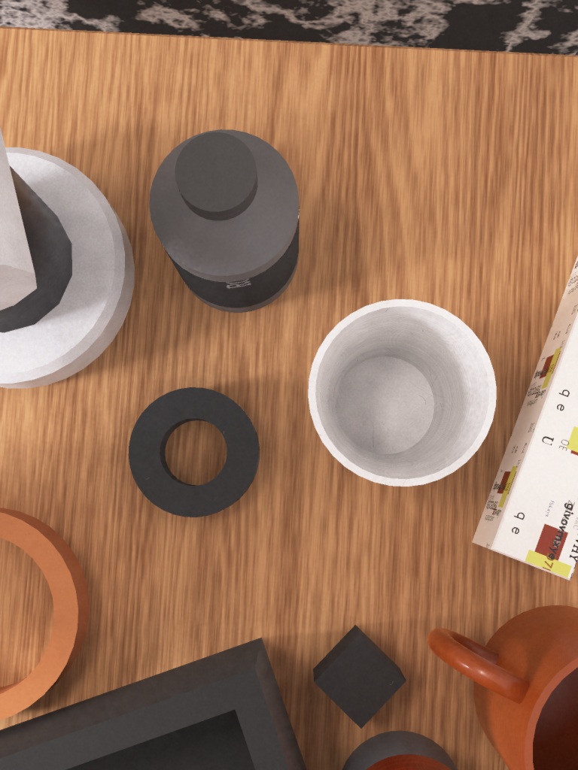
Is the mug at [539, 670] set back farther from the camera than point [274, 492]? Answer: No
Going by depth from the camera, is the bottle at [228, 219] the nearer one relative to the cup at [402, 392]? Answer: Yes
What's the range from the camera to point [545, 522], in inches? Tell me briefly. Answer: Relative to the camera, point [545, 522] sits at a depth of 17 inches.
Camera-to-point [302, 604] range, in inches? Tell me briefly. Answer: From the lens, point [302, 604] is about 19 inches away.
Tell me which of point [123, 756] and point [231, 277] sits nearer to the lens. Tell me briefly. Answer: Of point [123, 756] and point [231, 277], the lower depth value goes to point [231, 277].
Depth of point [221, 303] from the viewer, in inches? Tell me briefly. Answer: Point [221, 303] appears at a camera distance of 18 inches.
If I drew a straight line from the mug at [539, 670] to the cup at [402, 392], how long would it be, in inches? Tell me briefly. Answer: The straight-line distance between the mug at [539, 670] and the cup at [402, 392] is 6 inches.
